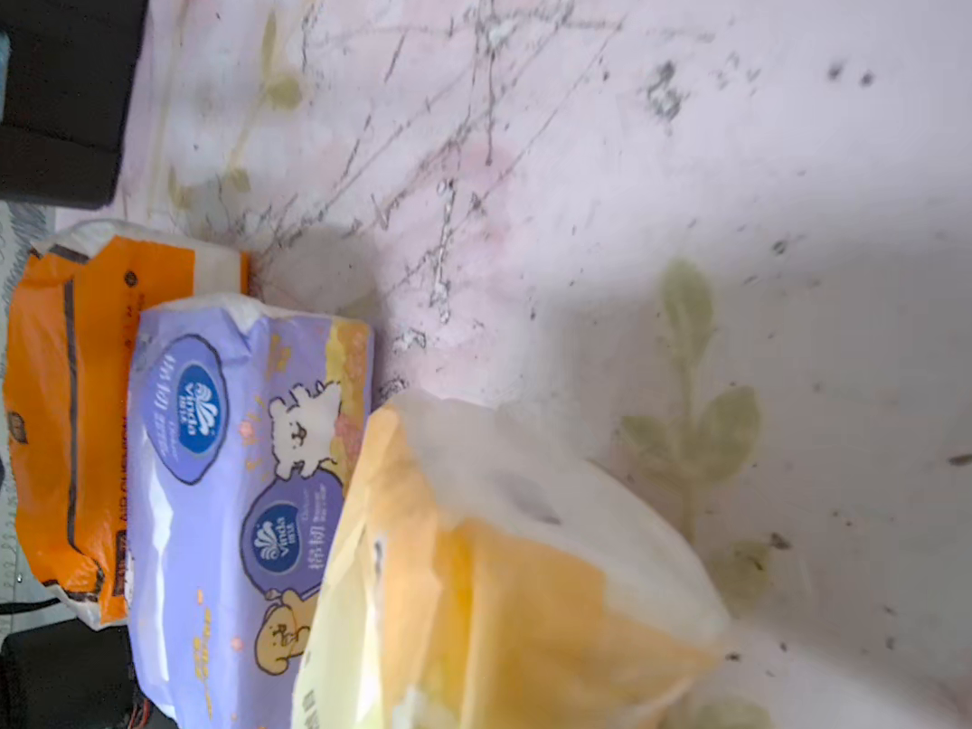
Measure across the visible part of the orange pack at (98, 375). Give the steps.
Physical size ≈ 14.8 cm
Edges: (29, 564), (151, 233)
Size in pixels = √((151 − 29)² + (564 − 233)²) = 353 px
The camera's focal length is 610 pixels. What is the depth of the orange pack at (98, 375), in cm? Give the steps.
Distance = focal length × physical size / size in pixels = 610 × 14.8 / 353 = 25.6 cm
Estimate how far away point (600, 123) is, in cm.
16.6
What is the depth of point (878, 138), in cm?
12.3
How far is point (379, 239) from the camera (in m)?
0.228
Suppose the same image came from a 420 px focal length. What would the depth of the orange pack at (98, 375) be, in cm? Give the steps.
Distance = focal length × physical size / size in pixels = 420 × 14.8 / 353 = 17.6 cm
